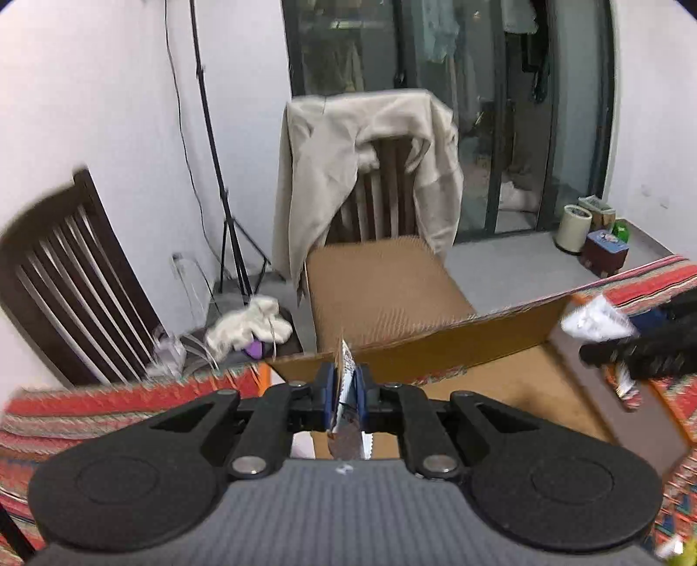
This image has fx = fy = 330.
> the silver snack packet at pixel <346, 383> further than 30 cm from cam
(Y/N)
N
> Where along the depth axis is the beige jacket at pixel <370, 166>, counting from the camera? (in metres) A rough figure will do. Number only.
0.89
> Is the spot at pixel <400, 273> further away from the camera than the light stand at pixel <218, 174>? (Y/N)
N
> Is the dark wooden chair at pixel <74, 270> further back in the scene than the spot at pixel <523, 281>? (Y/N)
N
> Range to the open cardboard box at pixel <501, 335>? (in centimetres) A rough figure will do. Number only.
30
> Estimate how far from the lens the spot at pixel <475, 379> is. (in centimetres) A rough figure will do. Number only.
30
